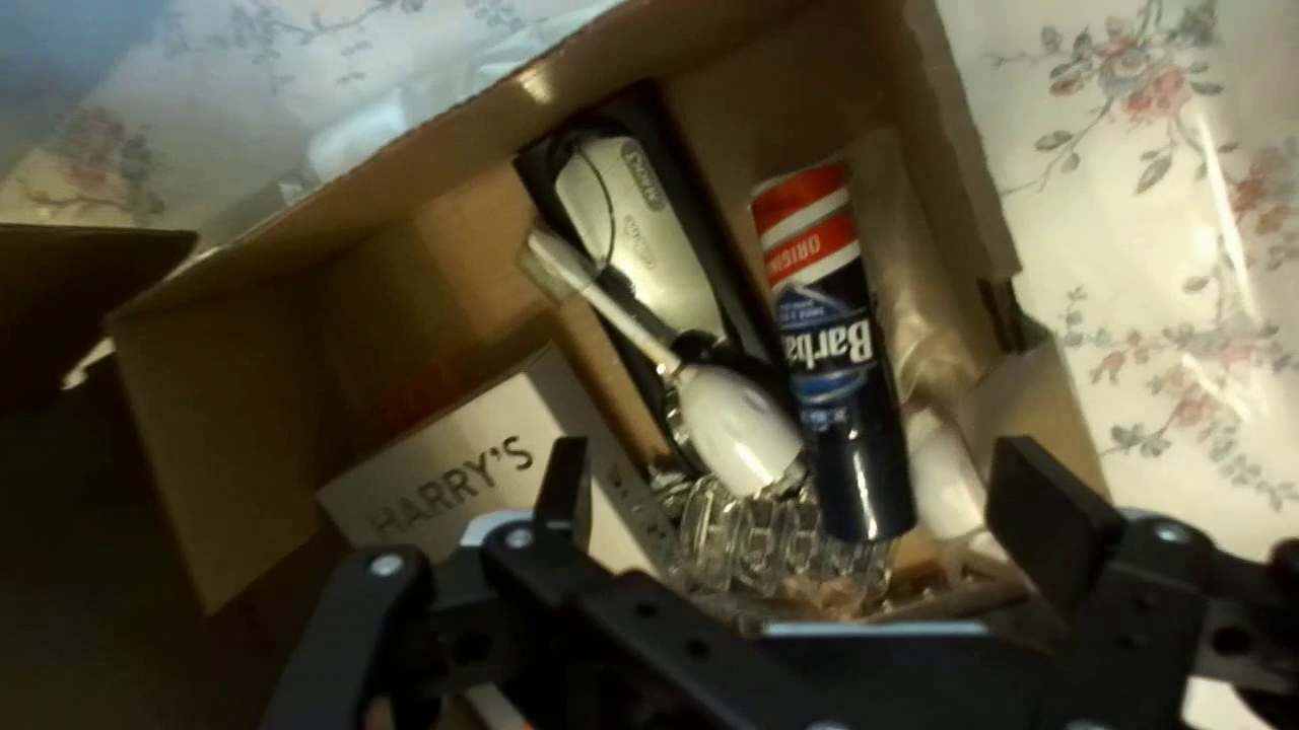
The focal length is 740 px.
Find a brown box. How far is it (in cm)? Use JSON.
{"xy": [371, 287], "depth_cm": 31.3}
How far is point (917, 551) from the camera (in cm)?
30.3
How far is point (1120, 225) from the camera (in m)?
0.269
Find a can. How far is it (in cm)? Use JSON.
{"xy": [832, 336], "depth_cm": 24.1}
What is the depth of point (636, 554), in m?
0.278
